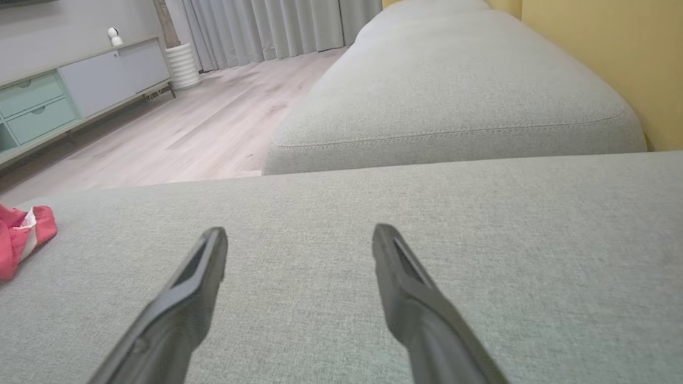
The surface at (26, 280) is at a depth of 281 mm.
Seen from the camera, the surface at (149, 39) lies at a depth of 2744 mm.
From the viewpoint of this photo, the surface at (117, 143) is 2085 mm away.
Of the surface at (265, 299) and the surface at (557, 340), the one farther from the camera is the surface at (265, 299).
In this image, the depth of the surface at (468, 158) is roughly 533 mm.
